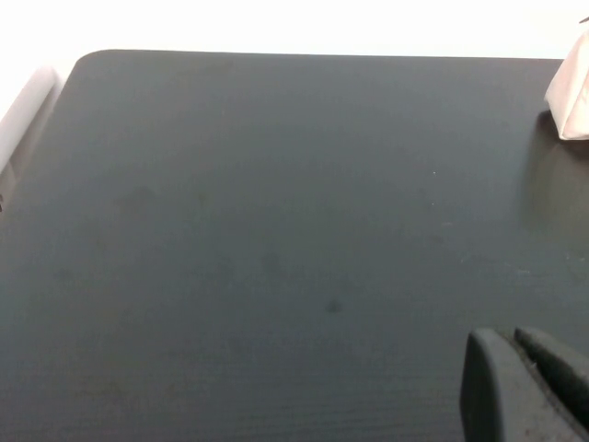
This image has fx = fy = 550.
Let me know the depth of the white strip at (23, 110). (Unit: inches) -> Approx. 19.8 in
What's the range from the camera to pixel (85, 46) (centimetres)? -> Approx. 56.1 cm
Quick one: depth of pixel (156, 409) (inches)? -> Approx. 10.5 in
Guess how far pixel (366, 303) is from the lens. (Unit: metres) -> Approx. 0.321 m
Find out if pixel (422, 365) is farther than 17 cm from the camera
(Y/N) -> Y
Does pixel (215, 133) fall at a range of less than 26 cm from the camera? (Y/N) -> N
